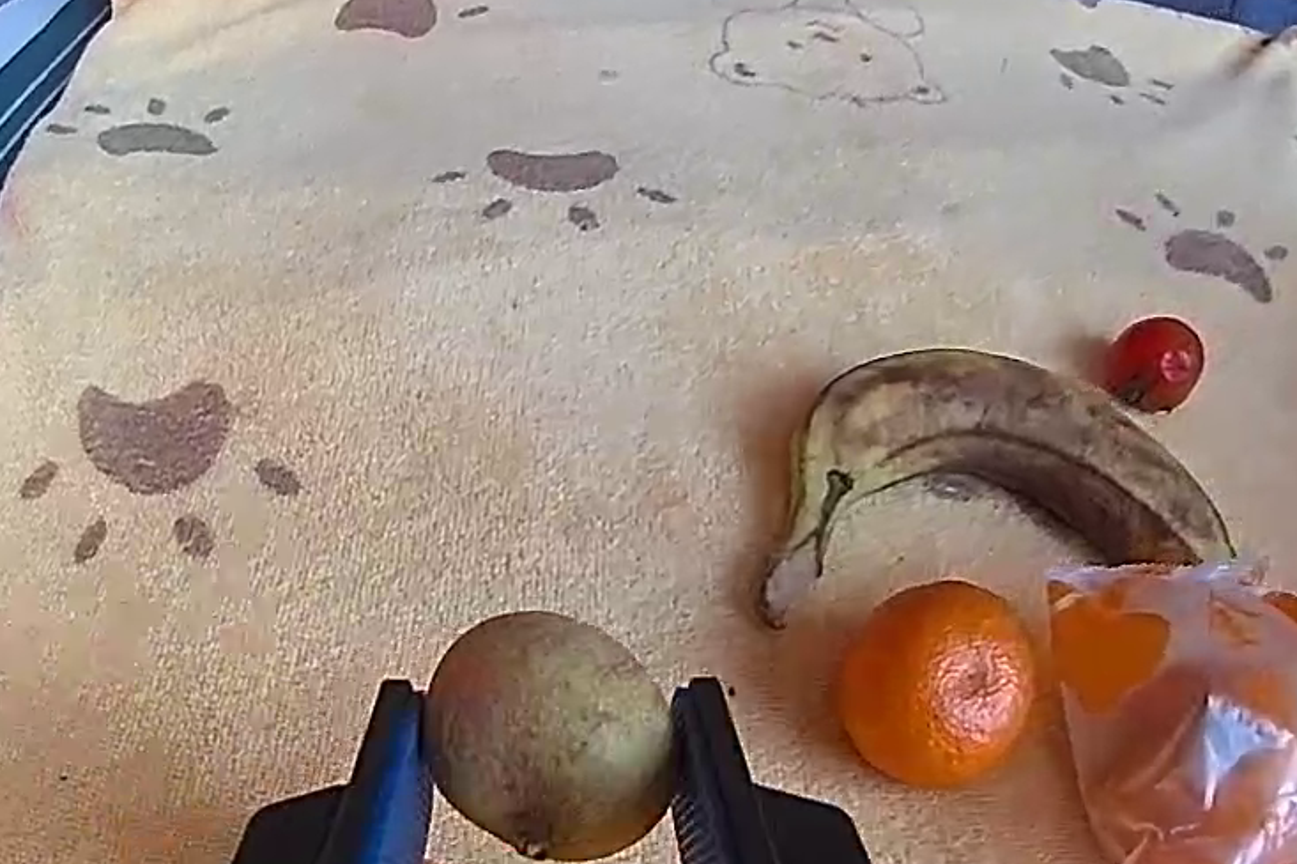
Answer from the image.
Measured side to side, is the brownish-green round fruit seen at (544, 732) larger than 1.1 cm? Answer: Yes
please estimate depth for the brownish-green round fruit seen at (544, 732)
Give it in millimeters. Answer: Roughly 106 mm
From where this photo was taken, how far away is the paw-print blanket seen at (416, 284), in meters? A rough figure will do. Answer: Roughly 0.30 m
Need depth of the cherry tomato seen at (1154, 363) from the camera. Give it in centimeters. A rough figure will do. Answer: Roughly 27 cm
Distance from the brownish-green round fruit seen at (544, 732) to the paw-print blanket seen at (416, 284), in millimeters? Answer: Roughly 207 mm
